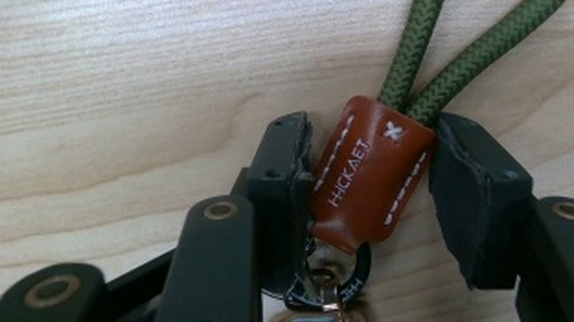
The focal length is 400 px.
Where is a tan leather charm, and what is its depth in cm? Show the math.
Pixel: (370, 168)
Edges: (333, 243), (398, 113)
Span in pixels = sqrt((398 - 333)^2 + (243 - 113)^2) = 145 px
Actual span ≈ 3.2 cm
Depth = focal length * actual span / span in pixels = 400 * 3.2 / 145 = 8.8 cm
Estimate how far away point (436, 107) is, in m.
0.089
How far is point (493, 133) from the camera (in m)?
0.108
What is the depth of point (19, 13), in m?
0.105
